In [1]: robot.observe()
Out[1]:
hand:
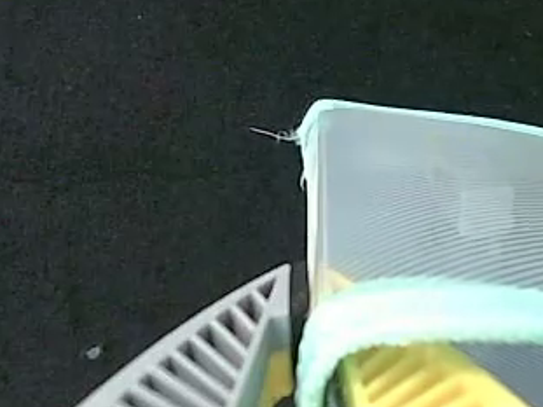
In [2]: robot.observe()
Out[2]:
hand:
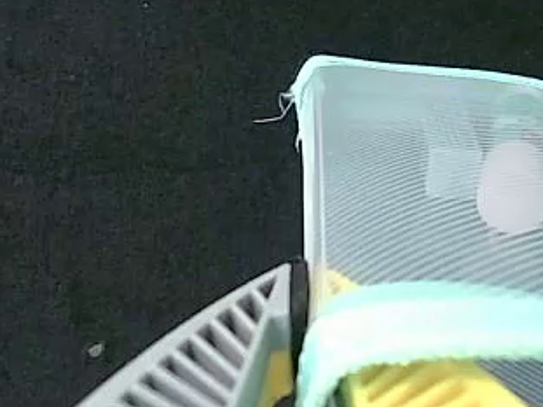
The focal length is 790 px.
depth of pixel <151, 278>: 27.5 centimetres
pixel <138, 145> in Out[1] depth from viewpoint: 29.4 centimetres
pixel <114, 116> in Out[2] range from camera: 29.0 centimetres
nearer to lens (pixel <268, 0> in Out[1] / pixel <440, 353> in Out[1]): pixel <440, 353> in Out[1]
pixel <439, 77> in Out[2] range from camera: 28.8 centimetres
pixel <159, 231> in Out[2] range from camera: 27.9 centimetres
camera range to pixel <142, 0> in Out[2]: 30.1 centimetres
